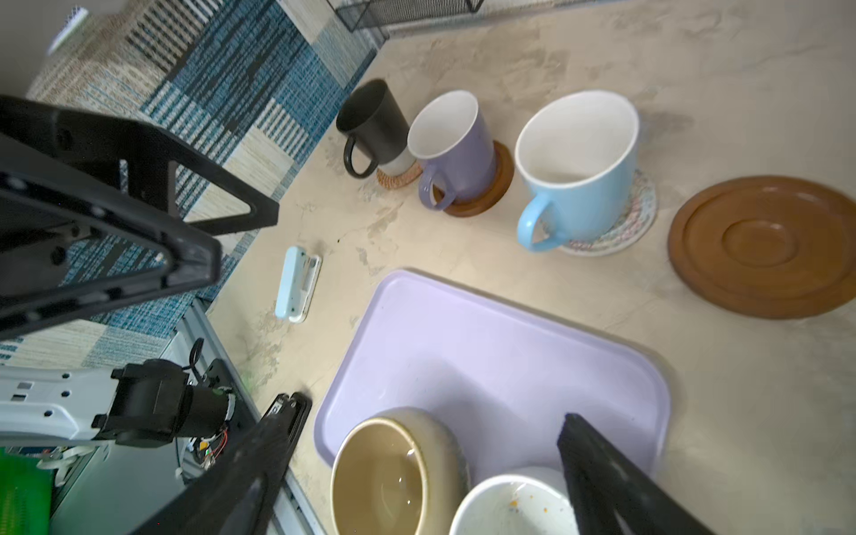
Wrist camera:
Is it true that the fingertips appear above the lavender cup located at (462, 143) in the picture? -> No
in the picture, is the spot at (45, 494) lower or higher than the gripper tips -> Lower
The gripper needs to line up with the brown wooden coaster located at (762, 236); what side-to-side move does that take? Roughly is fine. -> 0.26 m right
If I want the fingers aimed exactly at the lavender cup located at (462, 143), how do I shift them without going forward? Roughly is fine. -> 0.04 m right, then 0.05 m up
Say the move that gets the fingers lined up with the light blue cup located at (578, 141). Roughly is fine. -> 0.14 m right, then 0.06 m up
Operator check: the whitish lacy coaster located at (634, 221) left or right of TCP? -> Right
